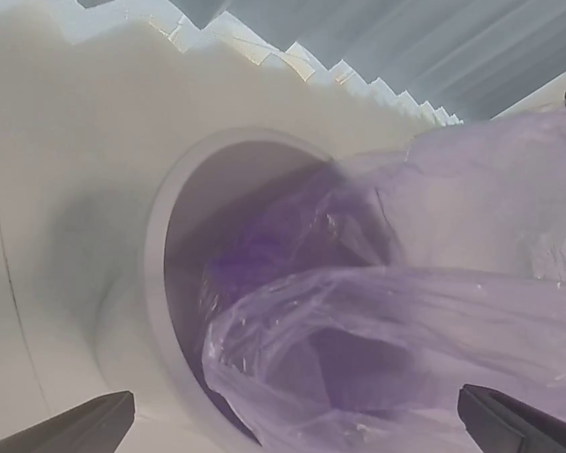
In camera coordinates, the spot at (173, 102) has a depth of 51.7 cm.
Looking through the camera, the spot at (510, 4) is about 82.4 cm away.
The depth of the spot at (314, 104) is 80.6 cm.
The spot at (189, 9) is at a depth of 55.8 cm.
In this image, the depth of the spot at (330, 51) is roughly 82.5 cm.
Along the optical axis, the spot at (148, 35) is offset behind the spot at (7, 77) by 19.3 cm.
